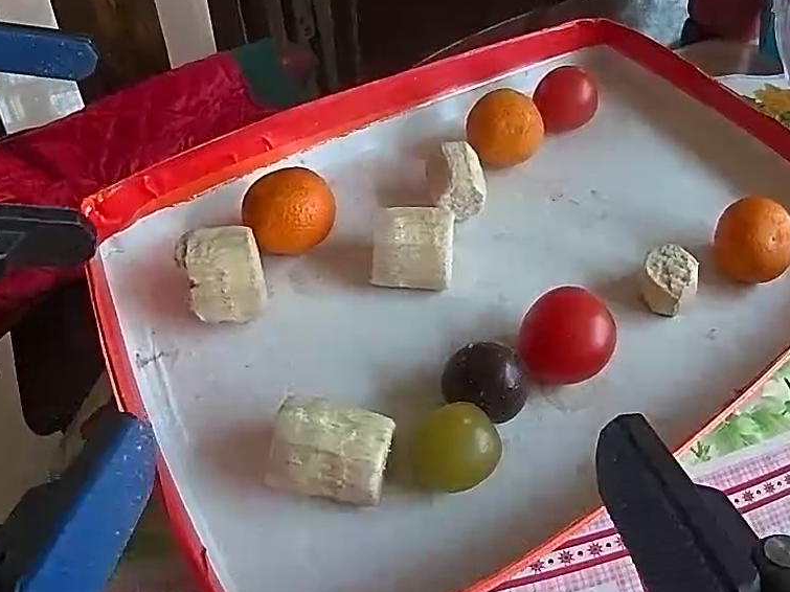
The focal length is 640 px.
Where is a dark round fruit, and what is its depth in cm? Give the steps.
Location: (486, 372)
Edge pixels: (447, 361), (527, 396)
Size in the image = √((527 − 447)² + (396 − 361)²) = 87 px
Physical size ≈ 2.7 cm
Distance = focal length × physical size / size in the image = 640 × 2.7 / 87 = 19.9 cm
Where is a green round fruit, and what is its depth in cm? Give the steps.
Location: (456, 442)
Edge pixels: (409, 447), (501, 447)
Size in the image = 501 − 409 = 92 px
Physical size ≈ 2.6 cm
Distance = focal length × physical size / size in the image = 640 × 2.6 / 92 = 18.1 cm
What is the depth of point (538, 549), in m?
0.14
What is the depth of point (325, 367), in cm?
22.1
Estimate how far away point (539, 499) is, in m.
0.18
